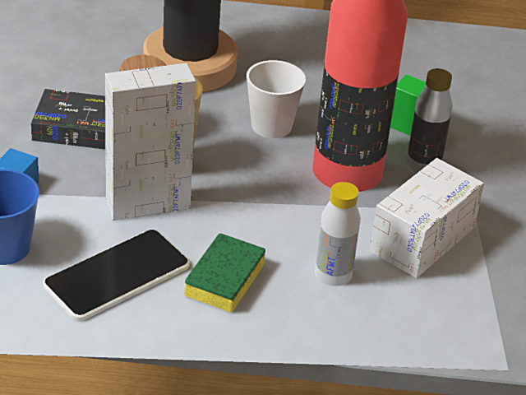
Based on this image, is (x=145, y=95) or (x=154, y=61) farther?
(x=154, y=61)

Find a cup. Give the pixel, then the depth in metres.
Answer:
[274, 96], 1.699 metres

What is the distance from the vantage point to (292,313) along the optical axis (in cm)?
151.2

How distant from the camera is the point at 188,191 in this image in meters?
1.62

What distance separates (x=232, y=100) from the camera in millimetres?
1809

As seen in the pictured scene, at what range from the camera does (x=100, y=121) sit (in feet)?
5.61

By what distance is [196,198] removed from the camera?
5.416 feet

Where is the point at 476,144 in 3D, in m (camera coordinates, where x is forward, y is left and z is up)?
(1.772, -0.274, 0.068)

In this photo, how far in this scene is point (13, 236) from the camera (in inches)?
59.37

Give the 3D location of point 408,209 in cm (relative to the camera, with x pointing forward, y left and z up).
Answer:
(155.1, -16.3, -1.3)

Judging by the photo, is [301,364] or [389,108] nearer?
[301,364]

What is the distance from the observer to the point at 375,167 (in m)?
1.67

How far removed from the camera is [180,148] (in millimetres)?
1571

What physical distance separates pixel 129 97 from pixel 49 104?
25.6 cm

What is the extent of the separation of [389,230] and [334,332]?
0.14 m

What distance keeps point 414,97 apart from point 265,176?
21.8 centimetres

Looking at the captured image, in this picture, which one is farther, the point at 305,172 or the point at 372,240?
the point at 305,172

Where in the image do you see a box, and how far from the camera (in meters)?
[149, 140], 1.549 meters

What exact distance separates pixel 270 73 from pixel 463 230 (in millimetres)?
331
